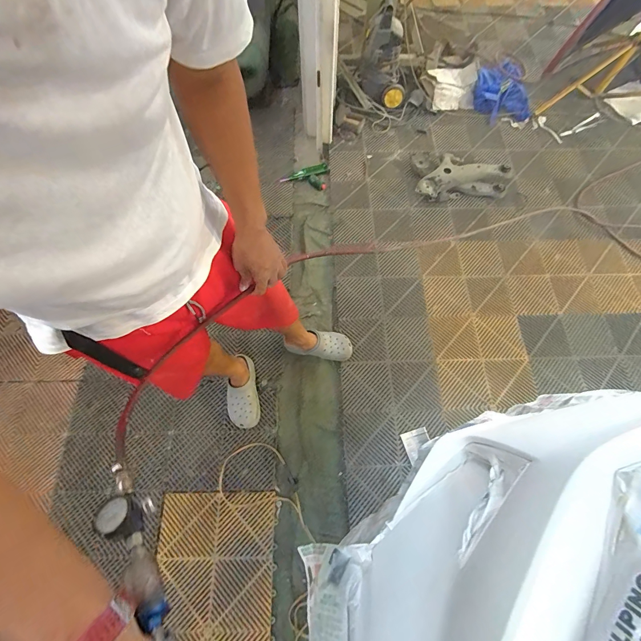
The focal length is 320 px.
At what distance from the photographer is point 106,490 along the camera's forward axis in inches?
44.95

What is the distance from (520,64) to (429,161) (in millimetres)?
957

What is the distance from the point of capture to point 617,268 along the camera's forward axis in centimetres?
151.6

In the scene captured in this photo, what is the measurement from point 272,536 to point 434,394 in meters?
0.79

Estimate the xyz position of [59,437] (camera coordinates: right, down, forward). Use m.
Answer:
(-0.968, 0.435, 1.199)

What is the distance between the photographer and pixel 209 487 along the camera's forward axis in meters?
1.17

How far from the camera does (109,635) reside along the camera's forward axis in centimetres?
26.0

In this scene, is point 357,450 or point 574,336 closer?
point 357,450

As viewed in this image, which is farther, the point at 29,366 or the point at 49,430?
the point at 29,366

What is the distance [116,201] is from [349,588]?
783 millimetres

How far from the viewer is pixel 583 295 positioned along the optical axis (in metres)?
1.49

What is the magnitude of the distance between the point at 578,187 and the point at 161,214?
2083 millimetres

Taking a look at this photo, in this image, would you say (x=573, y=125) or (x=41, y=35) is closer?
(x=41, y=35)

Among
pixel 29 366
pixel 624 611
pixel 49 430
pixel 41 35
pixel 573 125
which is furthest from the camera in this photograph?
pixel 573 125

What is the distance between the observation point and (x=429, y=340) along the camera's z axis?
4.558 ft

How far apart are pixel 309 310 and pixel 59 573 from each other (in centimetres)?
122.6

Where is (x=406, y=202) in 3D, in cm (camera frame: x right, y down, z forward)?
(43.3, -59.0, 161.9)

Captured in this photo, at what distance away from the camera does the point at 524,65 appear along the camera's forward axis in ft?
6.43

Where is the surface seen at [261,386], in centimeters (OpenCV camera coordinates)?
(-24.1, 26.9, 132.0)

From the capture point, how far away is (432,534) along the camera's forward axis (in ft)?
2.14

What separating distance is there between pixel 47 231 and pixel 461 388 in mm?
1354

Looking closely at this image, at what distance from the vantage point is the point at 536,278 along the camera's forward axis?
1508 millimetres

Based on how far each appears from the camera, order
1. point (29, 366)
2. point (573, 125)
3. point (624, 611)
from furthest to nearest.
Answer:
point (573, 125) > point (29, 366) > point (624, 611)
